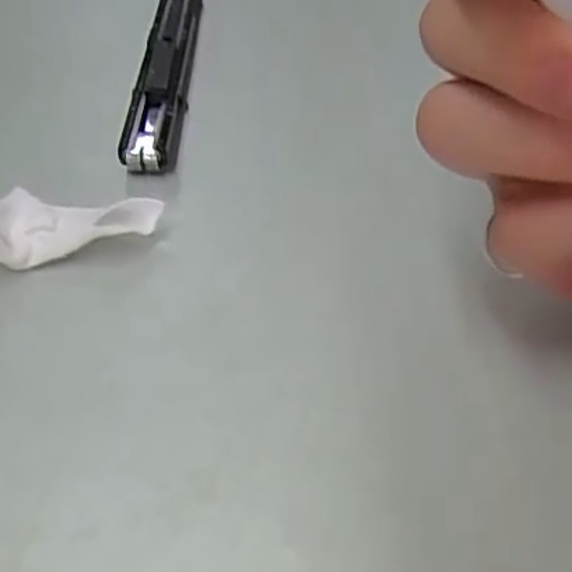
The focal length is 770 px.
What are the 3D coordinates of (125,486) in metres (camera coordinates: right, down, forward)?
(-0.035, 0.044, 0.166)

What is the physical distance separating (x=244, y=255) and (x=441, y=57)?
0.08 meters

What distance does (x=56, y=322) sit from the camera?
0.21 meters

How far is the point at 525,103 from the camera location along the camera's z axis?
5.96 inches

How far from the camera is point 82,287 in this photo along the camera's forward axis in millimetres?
216

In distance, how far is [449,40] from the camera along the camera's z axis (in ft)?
0.54

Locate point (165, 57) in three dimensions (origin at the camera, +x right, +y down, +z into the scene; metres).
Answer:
(-0.043, -0.080, 0.288)

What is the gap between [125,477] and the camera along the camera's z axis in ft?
0.55

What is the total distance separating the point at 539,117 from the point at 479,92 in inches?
0.61

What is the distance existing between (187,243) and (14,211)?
4.9 centimetres

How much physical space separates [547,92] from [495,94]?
1.3 centimetres

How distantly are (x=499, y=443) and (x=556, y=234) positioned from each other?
0.05 m

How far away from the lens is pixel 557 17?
0.14 m

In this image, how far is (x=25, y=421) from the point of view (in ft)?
0.59

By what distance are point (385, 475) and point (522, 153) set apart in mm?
74

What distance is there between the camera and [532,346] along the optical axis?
0.651ft

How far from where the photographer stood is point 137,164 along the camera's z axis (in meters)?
0.25

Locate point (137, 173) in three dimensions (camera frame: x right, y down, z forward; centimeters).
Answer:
(-4.7, -3.4, 25.0)
